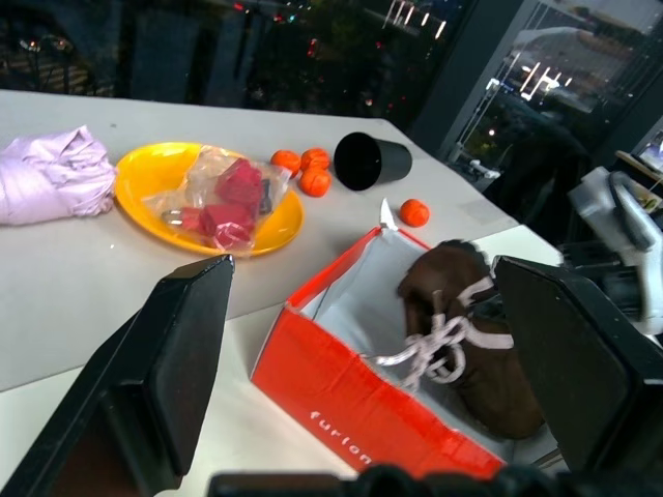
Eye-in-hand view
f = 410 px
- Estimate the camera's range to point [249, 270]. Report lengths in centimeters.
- Point [249, 270] is at a depth of 37.7 cm.
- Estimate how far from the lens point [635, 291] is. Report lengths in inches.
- From the lens, point [635, 291] is about 8.8 in away.
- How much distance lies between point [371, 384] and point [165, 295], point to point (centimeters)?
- A string stretched from point [371, 384] to point [165, 295] would measure 17.3 cm.
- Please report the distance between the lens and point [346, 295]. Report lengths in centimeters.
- From where the picture was taken, point [346, 295] is about 38.4 cm away.
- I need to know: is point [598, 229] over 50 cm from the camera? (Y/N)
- N.
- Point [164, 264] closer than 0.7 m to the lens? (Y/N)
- Y.
